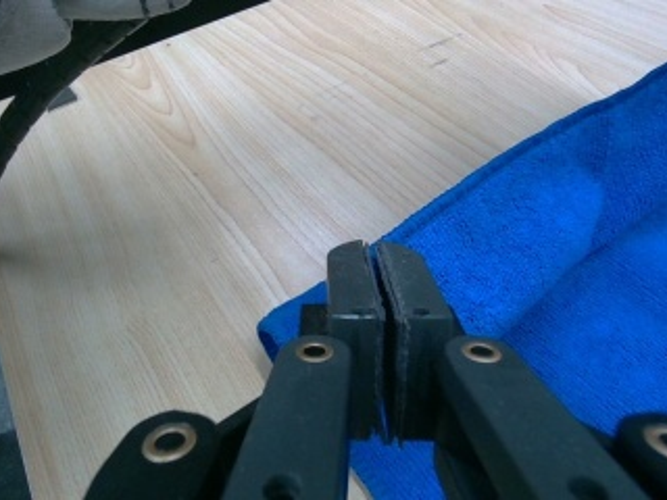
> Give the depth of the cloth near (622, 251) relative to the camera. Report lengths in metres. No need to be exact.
0.20 m, roughly.
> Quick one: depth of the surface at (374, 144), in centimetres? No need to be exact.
The surface at (374, 144) sits about 26 cm away.
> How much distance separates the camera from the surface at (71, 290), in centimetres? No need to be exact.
Depth: 21 cm.
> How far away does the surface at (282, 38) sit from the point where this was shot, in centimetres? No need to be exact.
That's 35 cm.
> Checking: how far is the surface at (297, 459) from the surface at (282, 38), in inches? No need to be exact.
My estimate is 14 in.
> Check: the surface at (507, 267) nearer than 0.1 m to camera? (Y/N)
N
